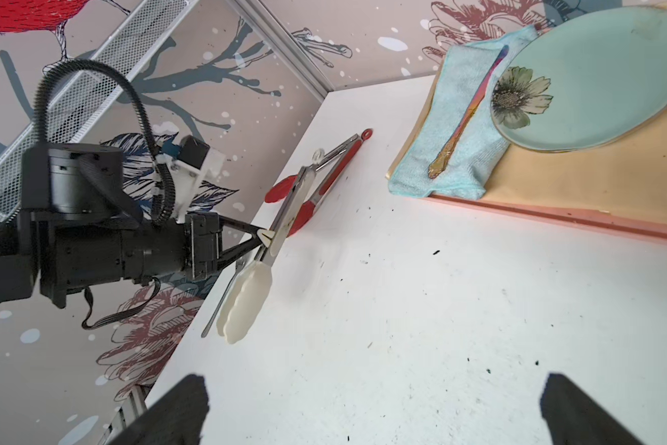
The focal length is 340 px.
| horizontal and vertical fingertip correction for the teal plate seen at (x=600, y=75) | 25.4 cm right; 3.1 cm up |
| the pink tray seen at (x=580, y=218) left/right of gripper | right |
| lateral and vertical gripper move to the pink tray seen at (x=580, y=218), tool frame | 19.9 cm right; 7.6 cm down |
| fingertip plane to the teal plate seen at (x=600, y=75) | 33.9 cm |
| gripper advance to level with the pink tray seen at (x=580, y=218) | 22.4 cm |
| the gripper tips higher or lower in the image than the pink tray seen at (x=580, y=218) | lower |
